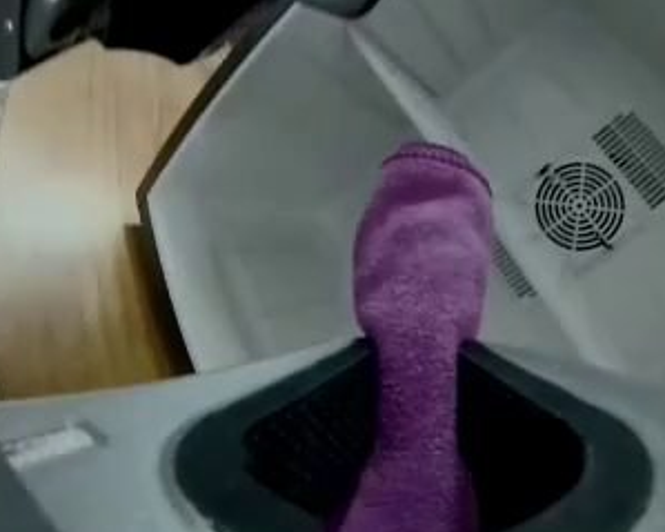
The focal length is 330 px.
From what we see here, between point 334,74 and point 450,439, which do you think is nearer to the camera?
point 450,439

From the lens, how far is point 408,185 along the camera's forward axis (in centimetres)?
11.1

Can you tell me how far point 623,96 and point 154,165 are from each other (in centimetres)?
42.3

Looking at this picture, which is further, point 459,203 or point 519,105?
point 519,105

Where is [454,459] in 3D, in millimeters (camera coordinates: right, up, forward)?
(35, -64, 102)

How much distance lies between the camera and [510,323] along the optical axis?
30.5cm

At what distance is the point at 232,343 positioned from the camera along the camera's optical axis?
0.870 feet

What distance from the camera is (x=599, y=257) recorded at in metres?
0.238

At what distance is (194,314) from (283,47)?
0.196 metres

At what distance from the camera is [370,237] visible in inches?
4.57

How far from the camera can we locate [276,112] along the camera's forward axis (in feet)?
0.809

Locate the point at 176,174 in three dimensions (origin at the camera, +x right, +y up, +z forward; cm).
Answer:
(-12.8, 6.7, 26.5)

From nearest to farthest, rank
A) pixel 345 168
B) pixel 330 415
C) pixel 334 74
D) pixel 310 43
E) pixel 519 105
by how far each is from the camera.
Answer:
1. pixel 330 415
2. pixel 310 43
3. pixel 334 74
4. pixel 519 105
5. pixel 345 168

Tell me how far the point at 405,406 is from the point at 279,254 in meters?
0.261

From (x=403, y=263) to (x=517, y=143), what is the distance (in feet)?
0.829

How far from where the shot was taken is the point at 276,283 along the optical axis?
1.081 feet

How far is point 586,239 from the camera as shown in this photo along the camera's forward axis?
0.785ft
